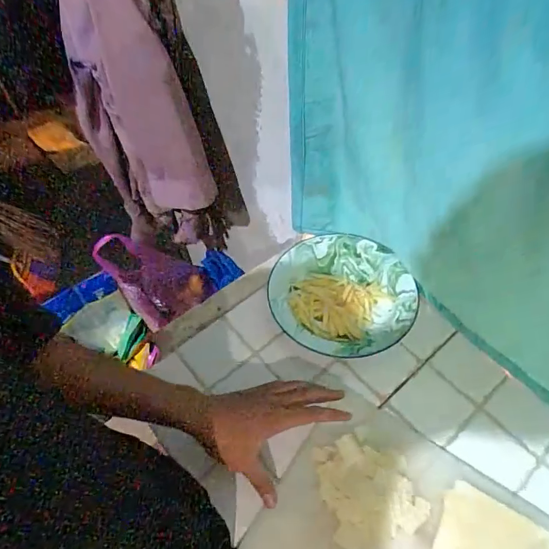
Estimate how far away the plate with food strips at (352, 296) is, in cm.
61.9
